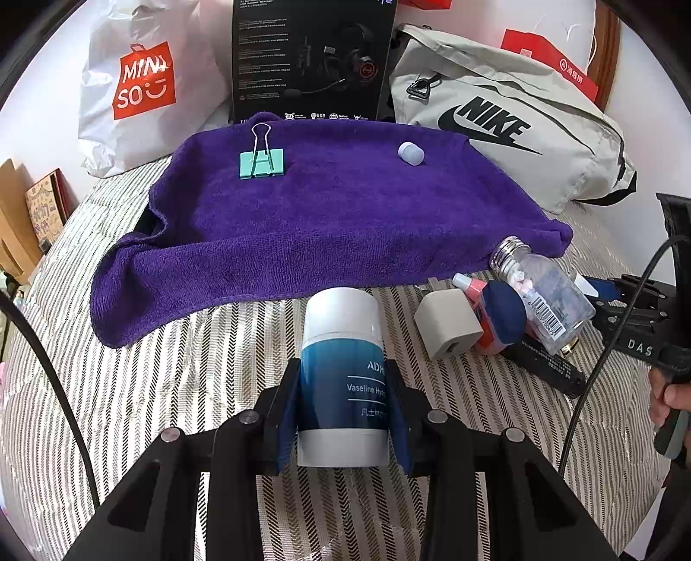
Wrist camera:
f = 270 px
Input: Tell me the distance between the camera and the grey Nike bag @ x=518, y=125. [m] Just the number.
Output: 0.223
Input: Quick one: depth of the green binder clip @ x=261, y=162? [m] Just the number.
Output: 0.215
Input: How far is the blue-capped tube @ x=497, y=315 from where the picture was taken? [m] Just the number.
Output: 0.120
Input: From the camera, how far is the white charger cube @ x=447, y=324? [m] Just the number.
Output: 0.122
